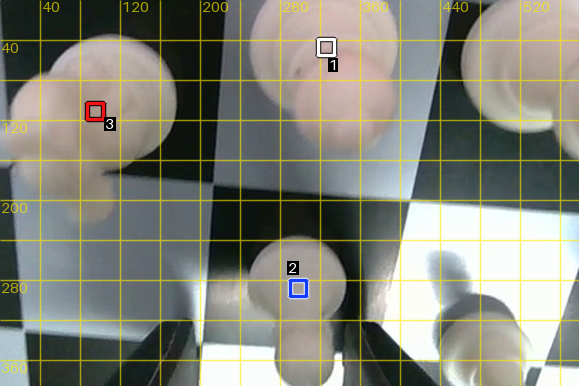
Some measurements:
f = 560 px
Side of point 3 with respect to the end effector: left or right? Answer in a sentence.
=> The lateral correction needed for point 3 is to the left.
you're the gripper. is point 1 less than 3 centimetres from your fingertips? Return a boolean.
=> false
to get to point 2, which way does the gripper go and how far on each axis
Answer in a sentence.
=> In the tool frame, point 2 is offset from the fingertips by 0.4 centimetres right, 1.8 centimetres up and 0.4 centimetres back.
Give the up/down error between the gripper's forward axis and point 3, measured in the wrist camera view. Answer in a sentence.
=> In the gripper's frame, point 3 sits relative to its pointing line, up or down, at 4.9 centimetres up.
